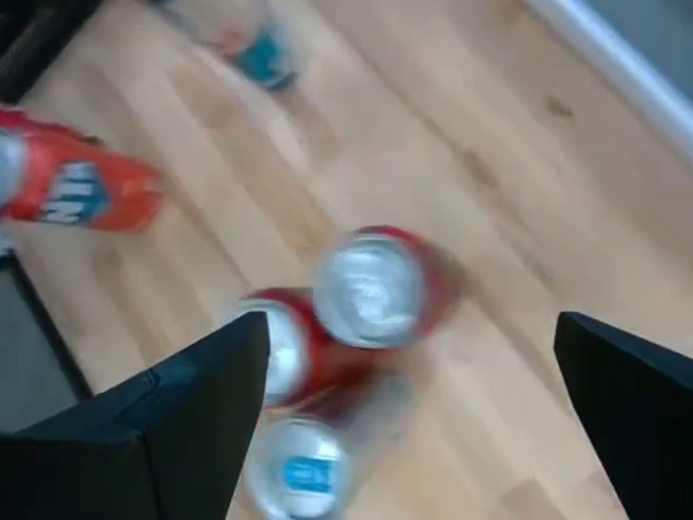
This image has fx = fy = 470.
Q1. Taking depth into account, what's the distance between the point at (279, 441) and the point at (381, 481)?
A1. around 15.0 centimeters

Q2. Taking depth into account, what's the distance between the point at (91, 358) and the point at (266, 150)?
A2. around 25.1 centimeters

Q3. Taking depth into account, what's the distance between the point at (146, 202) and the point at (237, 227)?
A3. around 7.9 centimeters

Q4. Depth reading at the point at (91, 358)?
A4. around 44.5 centimeters

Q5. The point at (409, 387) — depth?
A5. around 33.7 centimeters

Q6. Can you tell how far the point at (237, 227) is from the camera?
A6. around 39.5 centimeters

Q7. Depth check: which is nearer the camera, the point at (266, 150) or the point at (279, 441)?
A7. the point at (279, 441)

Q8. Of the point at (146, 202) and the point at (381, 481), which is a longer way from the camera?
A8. the point at (146, 202)

